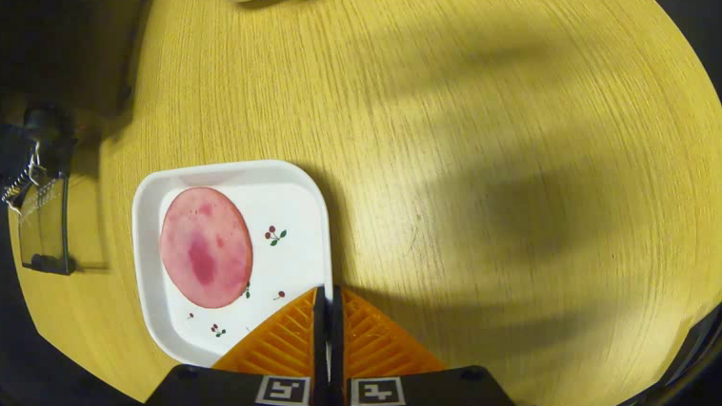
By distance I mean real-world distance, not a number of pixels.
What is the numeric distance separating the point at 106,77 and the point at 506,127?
0.311 metres

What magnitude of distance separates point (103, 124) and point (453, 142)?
289 mm

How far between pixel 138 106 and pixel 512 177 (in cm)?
29.1

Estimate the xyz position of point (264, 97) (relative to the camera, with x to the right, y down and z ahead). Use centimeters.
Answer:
(-5.7, -7.1, 16.5)

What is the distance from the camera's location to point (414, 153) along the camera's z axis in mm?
144

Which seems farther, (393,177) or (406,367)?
(393,177)

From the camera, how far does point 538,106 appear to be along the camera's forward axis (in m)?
0.126

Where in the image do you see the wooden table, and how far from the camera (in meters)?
(482, 106), 0.135 meters

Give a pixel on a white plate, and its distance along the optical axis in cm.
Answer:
(301, 199), 16.0 cm

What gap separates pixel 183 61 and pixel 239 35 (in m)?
0.061

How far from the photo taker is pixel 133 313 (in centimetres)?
19.7

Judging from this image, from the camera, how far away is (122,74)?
20.2 cm

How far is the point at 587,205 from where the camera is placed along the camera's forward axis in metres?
0.119

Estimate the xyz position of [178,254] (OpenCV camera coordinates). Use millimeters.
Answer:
(-119, 43, 176)

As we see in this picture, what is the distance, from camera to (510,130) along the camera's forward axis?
131 mm

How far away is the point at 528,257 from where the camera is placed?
0.418 ft

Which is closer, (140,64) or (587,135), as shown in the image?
(587,135)

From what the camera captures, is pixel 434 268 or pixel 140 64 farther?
pixel 140 64

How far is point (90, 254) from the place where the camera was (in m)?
0.222
